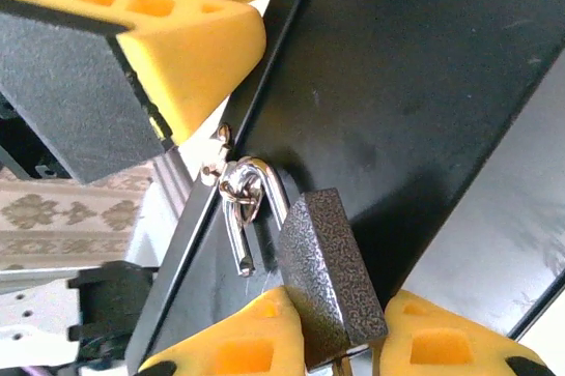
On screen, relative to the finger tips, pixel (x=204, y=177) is higher.
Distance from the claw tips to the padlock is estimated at 0.024 m.
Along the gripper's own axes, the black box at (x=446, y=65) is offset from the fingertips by 0.020 m to the right, 0.055 m up and 0.007 m forward.
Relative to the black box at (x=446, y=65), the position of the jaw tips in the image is lower.
